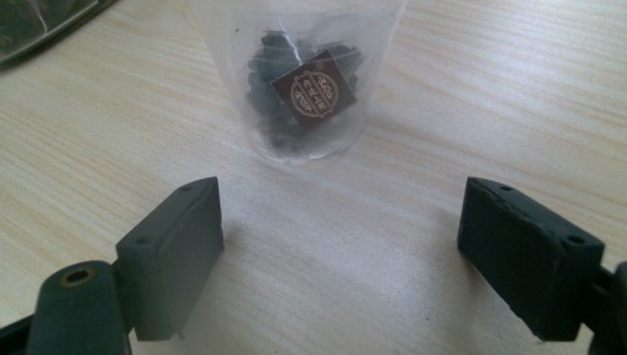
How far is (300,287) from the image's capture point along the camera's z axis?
0.10m

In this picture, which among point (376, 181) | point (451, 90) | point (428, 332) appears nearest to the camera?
point (428, 332)

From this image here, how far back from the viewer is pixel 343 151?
0.12 metres

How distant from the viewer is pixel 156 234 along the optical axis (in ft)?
0.21

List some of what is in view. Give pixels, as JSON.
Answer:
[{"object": "clear plastic cup", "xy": [303, 73]}, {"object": "brown square tag", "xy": [314, 89]}]

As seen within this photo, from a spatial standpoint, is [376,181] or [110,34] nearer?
[376,181]

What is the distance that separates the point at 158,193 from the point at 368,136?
81mm

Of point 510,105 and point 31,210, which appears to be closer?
point 31,210

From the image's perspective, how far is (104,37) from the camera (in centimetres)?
15.5

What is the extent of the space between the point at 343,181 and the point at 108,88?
110mm

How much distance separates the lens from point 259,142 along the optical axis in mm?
122

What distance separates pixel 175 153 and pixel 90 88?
0.06 meters

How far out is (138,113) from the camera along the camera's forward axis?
13.3 centimetres

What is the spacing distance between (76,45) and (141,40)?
31 millimetres

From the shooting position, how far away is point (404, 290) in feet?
0.32

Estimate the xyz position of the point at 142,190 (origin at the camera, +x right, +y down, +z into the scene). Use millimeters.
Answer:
(-62, 5, 116)

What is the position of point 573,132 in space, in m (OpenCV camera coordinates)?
(0.104, -0.018, 0.127)

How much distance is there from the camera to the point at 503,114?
0.13 m
